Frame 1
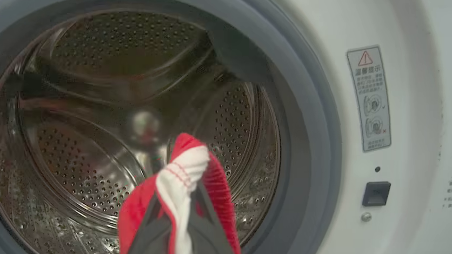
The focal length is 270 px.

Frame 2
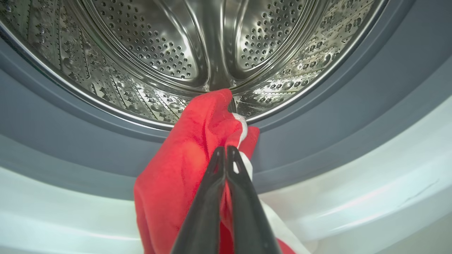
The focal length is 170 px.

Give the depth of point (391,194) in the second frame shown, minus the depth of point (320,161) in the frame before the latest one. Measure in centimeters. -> -8.3 cm
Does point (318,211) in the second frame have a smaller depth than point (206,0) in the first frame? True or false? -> true
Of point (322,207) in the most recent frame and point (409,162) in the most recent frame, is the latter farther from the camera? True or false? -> false
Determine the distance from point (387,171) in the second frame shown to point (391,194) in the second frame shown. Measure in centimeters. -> 3.0 cm
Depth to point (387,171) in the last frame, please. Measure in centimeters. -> 12.1 cm
